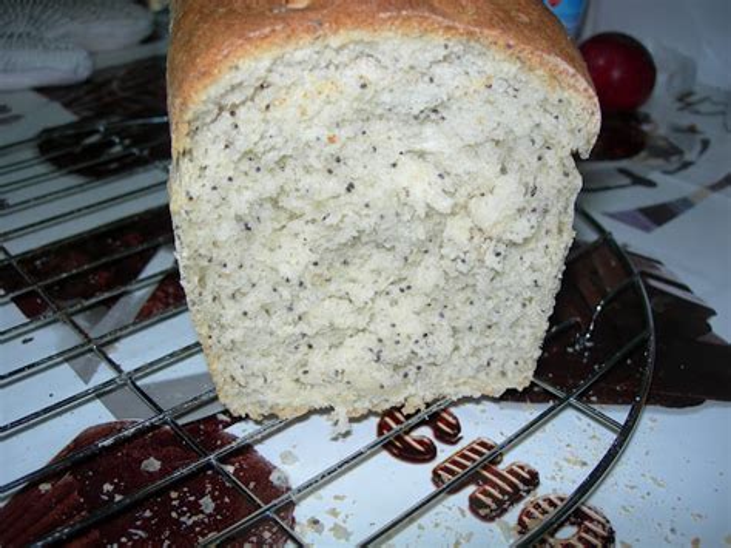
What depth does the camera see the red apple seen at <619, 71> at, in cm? 98.1 cm or so.
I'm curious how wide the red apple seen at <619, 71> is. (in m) It measures about 0.068 m.
